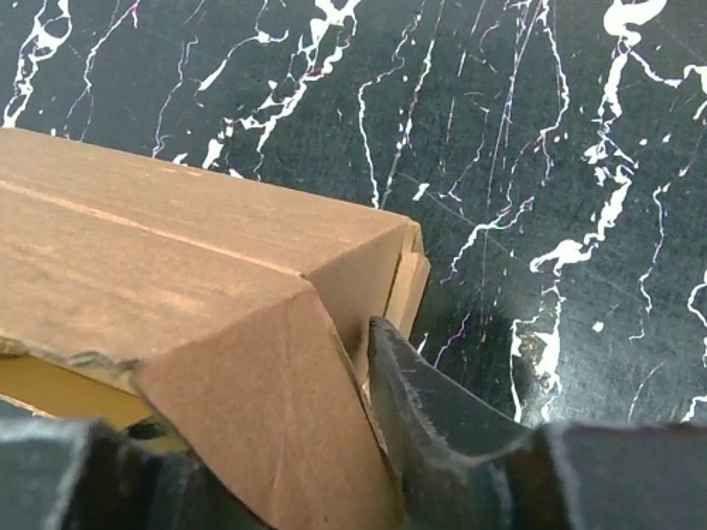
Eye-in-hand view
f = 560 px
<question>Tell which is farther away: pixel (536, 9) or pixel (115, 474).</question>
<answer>pixel (536, 9)</answer>
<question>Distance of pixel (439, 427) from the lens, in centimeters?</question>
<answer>approx. 7.8 centimeters</answer>
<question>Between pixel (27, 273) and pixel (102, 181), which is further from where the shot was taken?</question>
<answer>pixel (102, 181)</answer>
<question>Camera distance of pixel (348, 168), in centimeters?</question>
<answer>approx. 24.1 centimeters</answer>
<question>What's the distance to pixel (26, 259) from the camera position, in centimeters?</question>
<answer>approx. 8.8 centimeters</answer>
